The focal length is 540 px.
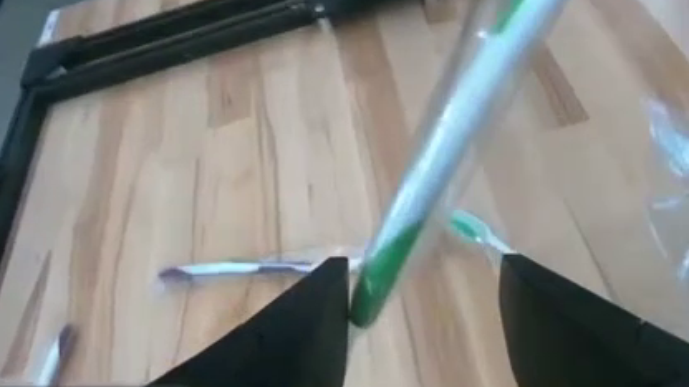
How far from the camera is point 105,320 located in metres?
0.403

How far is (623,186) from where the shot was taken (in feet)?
1.138

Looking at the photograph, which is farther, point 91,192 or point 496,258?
point 91,192

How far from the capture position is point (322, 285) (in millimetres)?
90

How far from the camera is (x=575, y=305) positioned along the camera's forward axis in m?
0.079

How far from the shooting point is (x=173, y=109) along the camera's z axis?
1.717 feet

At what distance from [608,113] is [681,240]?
11.2cm

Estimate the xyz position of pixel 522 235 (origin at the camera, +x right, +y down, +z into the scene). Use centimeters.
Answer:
(11.8, 2.8, 34.8)

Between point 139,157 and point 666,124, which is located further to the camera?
point 139,157

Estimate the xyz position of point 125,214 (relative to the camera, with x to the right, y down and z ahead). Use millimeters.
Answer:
(-182, 17, 461)

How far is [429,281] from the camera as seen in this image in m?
0.349

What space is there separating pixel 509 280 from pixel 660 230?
28.1cm

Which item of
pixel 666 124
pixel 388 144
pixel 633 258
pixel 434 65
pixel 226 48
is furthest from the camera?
pixel 226 48

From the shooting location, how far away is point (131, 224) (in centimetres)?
45.3

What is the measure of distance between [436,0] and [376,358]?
347 mm

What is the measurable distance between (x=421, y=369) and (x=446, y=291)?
0.169ft

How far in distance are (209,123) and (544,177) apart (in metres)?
0.298

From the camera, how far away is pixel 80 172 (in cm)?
50.6

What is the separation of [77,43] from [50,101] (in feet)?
0.239

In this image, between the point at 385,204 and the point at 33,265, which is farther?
the point at 33,265

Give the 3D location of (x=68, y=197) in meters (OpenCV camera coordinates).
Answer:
(-0.243, 0.003, 0.491)

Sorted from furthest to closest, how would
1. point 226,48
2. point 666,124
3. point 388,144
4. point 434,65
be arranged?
1. point 226,48
2. point 434,65
3. point 388,144
4. point 666,124

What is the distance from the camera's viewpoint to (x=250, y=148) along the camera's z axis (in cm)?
46.4
